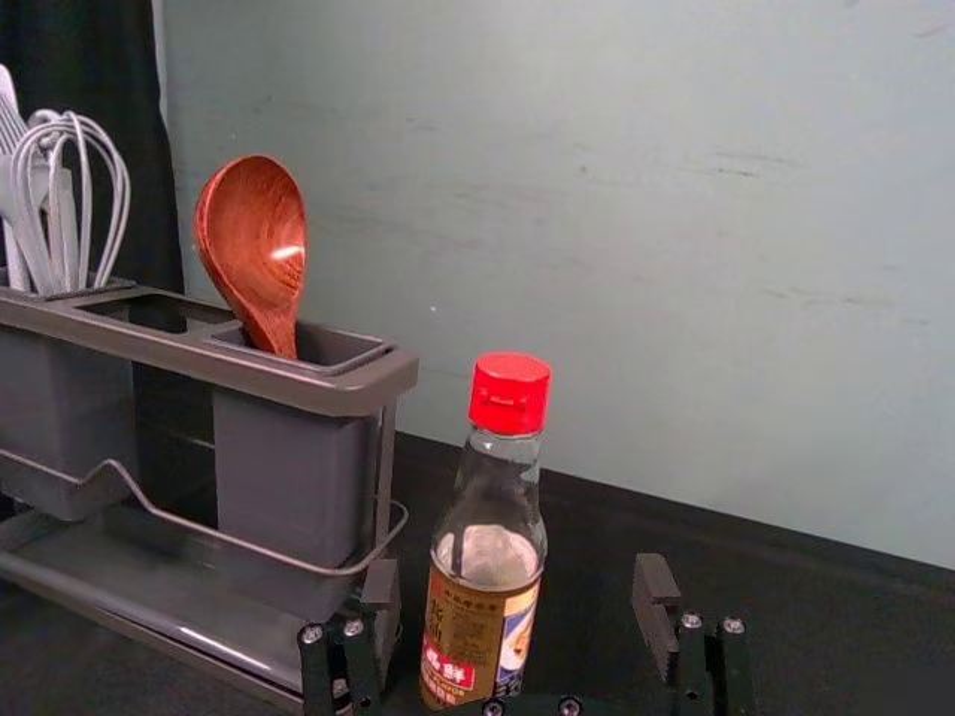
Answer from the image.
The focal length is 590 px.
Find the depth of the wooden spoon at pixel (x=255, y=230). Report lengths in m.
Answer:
~0.260 metres
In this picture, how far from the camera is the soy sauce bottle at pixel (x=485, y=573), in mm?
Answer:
~227 millimetres
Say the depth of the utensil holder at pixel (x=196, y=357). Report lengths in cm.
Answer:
~22.3 centimetres
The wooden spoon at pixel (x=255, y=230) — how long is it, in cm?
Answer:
~7.3 centimetres
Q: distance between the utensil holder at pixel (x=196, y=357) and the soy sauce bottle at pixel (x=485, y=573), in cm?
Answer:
~13.9 centimetres
